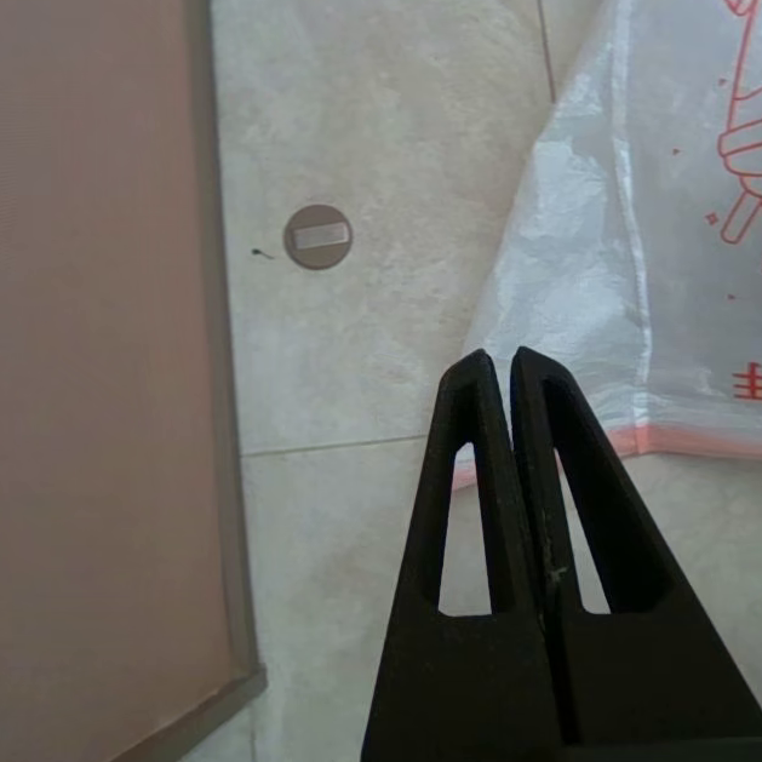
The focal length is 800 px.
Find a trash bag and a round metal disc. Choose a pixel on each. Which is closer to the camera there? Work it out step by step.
Trash bag: pixel (694, 278), depth ≈ 57.6 cm
Round metal disc: pixel (318, 235), depth ≈ 69.7 cm
Depths: 57.6 < 69.7
Closer to the camera: trash bag
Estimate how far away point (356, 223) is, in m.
0.700
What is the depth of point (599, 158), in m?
0.587
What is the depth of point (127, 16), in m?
0.528
